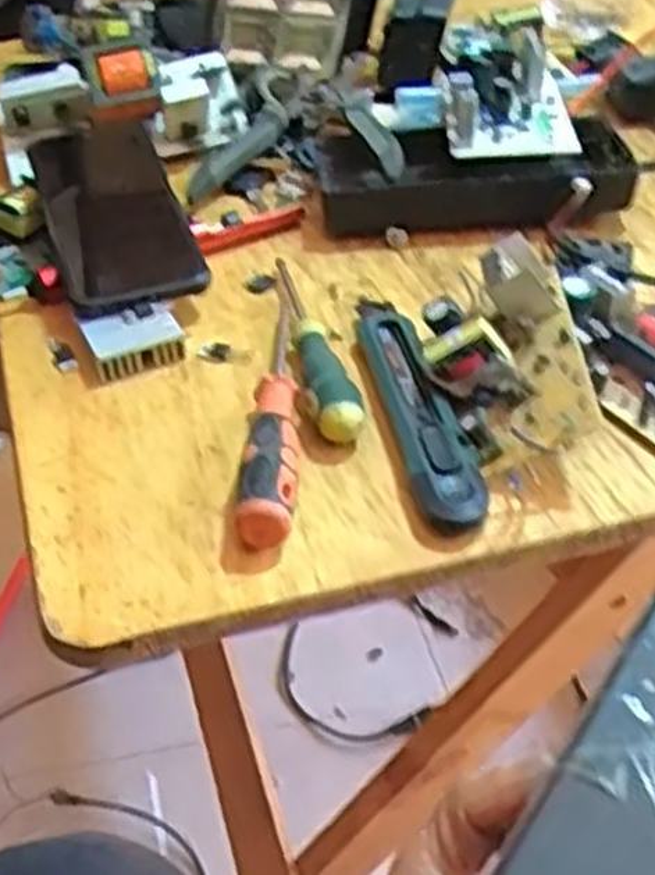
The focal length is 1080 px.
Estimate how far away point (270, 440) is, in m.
0.50
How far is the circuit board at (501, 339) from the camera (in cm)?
51.0
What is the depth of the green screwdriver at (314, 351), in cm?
55.8
